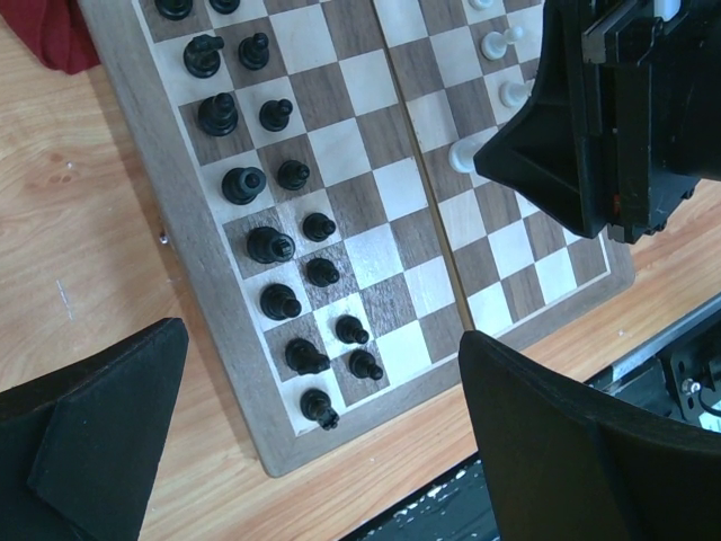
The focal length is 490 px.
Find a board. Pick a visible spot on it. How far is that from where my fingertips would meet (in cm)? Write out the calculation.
Where the fingertips would meet: pixel (320, 336), depth ≈ 14.9 cm
Board: pixel (348, 134), depth ≈ 26.8 cm
Ahead = object depth - fingertip depth = 26.8 - 14.9 = 11.9 cm
Right of the fingertips ≈ 1.5 cm
Down from the fingertips ≈ -9.6 cm
Total distance = √(ahead² + right² + down²) = √(11.9² + 1.5² + (-9.6)²) = 15.4 cm
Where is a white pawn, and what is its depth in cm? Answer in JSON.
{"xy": [495, 44], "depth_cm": 28.9}
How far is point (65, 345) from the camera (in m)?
0.253
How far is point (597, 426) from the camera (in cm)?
7.6
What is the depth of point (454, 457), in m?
0.341
